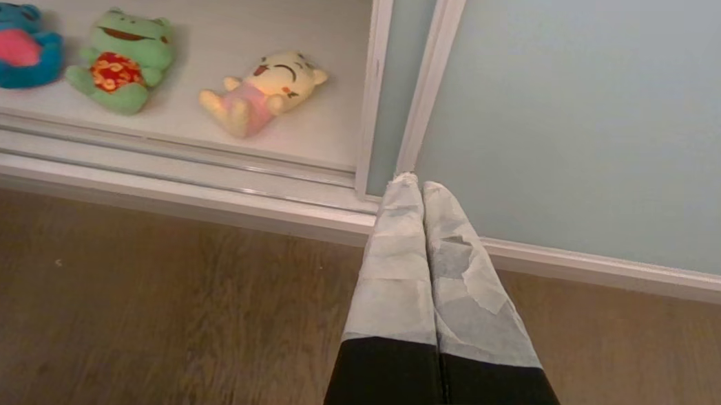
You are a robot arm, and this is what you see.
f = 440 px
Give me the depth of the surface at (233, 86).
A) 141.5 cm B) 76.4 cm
B
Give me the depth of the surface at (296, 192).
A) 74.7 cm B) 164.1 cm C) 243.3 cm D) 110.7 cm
A
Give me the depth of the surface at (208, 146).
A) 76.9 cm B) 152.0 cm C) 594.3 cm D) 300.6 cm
A
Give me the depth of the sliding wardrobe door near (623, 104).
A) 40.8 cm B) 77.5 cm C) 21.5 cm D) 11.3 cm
A
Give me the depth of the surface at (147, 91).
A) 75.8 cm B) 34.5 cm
A
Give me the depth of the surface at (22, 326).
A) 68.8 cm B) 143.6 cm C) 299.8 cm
A
